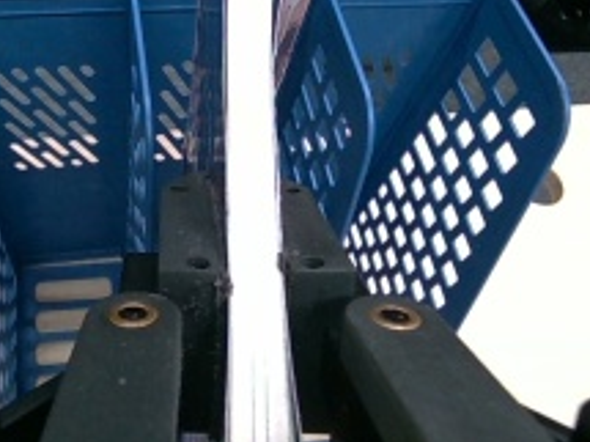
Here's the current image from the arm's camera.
distance from camera to the surface at [50, 303]?
about 426 mm
What is the direct line distance between the pages @ [253, 278] and the surface at [69, 37]?
about 214 mm
Quick one: depth of the surface at [69, 160]?
about 331 mm
quick check: the surface at [240, 108] or the surface at [341, 102] closer to cam?
the surface at [240, 108]
